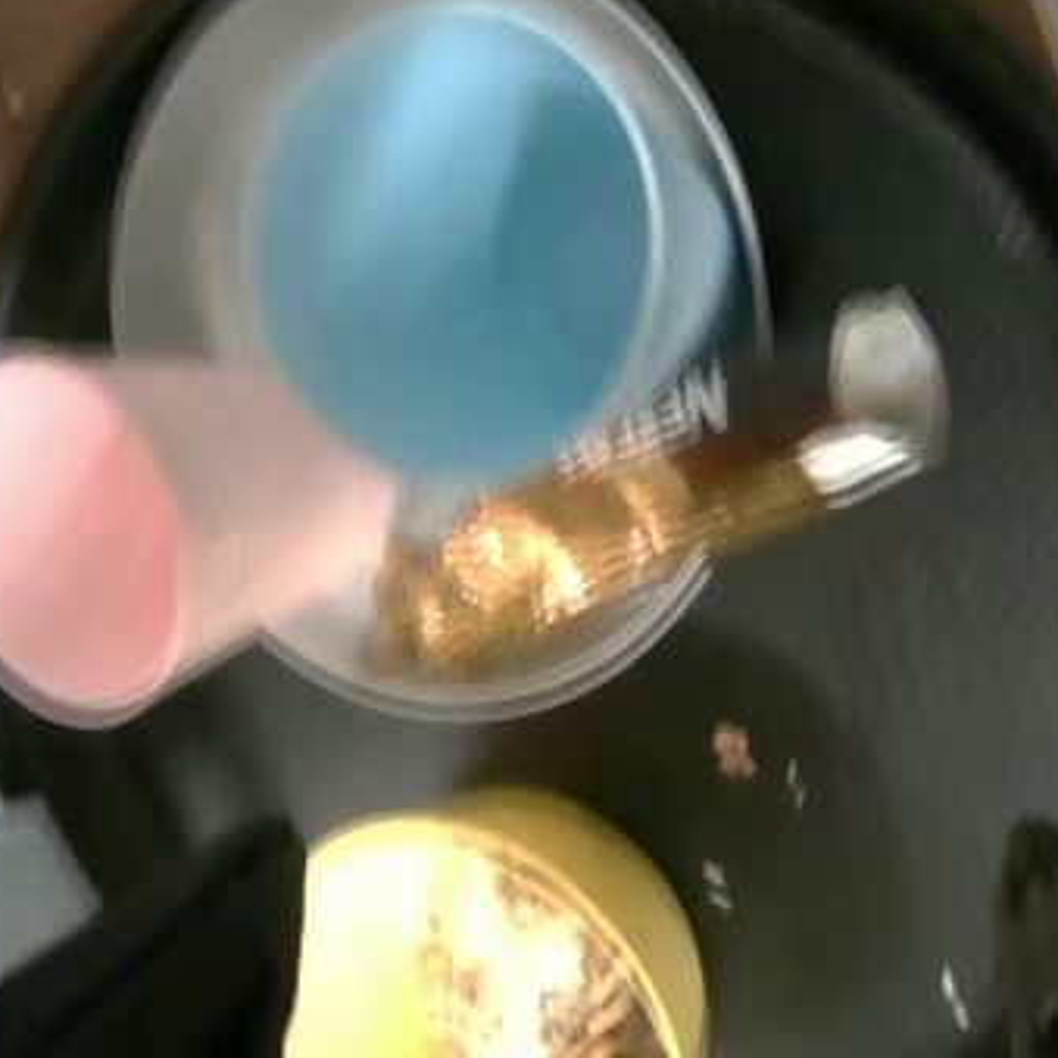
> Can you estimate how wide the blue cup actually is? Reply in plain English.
In reality, the blue cup is 7.8cm wide.
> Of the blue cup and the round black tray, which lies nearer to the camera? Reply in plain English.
Of the blue cup and the round black tray, nearest the camera position is the blue cup.
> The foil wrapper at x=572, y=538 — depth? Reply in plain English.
The distance between the camera and the foil wrapper at x=572, y=538 comes out to 22.7cm.
